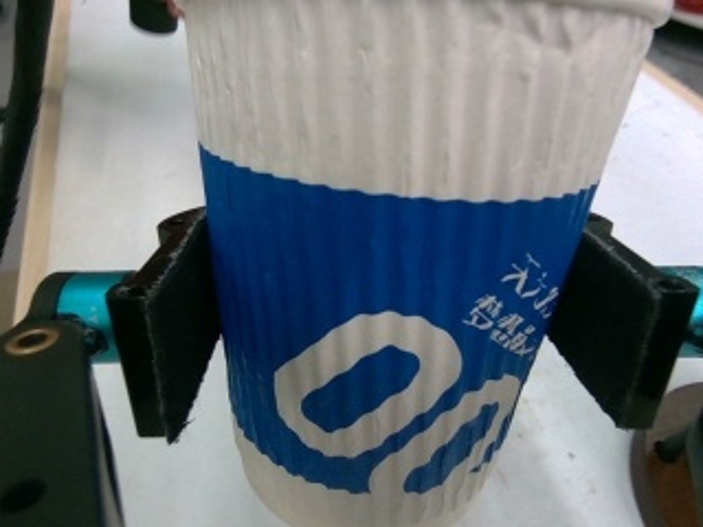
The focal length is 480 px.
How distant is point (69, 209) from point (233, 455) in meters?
0.162

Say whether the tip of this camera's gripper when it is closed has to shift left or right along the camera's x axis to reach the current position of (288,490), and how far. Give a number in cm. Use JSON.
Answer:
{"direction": "left", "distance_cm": 1.9}

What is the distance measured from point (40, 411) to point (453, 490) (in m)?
0.076

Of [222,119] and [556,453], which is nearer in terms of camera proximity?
[222,119]

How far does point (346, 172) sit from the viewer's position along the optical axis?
0.201 ft

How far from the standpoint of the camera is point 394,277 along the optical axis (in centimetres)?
6.8

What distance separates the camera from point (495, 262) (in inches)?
2.73

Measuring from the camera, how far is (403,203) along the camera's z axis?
0.062 metres

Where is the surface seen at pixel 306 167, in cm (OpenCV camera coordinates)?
(-0.6, -1.3, 6.3)

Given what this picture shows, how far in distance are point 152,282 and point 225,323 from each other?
21mm

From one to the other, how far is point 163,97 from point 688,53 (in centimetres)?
275.2

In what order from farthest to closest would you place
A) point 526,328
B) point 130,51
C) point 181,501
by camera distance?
point 130,51, point 181,501, point 526,328

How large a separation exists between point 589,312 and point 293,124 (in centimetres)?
6.3

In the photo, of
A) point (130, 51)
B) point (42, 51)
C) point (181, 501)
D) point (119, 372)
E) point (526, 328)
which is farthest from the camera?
point (130, 51)

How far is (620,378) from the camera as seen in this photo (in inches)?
3.16

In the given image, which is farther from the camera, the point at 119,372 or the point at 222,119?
the point at 119,372

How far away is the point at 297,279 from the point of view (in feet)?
0.234

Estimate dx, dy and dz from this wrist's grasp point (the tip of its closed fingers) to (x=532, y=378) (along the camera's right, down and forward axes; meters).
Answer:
(0.076, 0.046, 0.105)

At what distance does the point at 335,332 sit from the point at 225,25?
4.5 cm

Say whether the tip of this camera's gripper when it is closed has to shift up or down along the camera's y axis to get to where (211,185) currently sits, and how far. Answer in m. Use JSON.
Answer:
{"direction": "up", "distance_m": 0.019}

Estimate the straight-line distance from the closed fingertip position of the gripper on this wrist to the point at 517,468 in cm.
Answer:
12.2

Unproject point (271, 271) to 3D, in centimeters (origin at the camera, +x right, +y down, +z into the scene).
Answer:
(-1.2, 0.1, 7.3)

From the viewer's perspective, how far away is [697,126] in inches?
15.88

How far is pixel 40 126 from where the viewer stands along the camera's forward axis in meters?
0.293

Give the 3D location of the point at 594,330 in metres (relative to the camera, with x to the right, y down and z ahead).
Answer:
(0.043, 0.012, 0.086)

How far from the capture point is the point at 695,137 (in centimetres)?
38.9

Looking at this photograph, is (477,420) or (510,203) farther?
(477,420)
